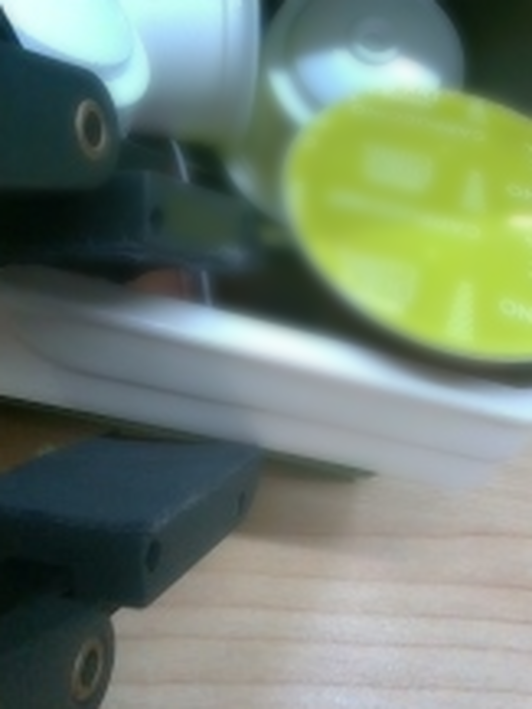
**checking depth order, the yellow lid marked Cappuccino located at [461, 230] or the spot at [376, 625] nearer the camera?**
the yellow lid marked Cappuccino located at [461, 230]

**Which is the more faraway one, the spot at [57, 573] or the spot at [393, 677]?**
the spot at [393, 677]

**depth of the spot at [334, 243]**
91 mm

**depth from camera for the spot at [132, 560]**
73 mm

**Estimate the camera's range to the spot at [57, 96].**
63 mm

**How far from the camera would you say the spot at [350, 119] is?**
100 mm

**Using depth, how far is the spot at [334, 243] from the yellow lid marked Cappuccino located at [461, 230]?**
18 mm

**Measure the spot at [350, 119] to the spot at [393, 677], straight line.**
103 mm

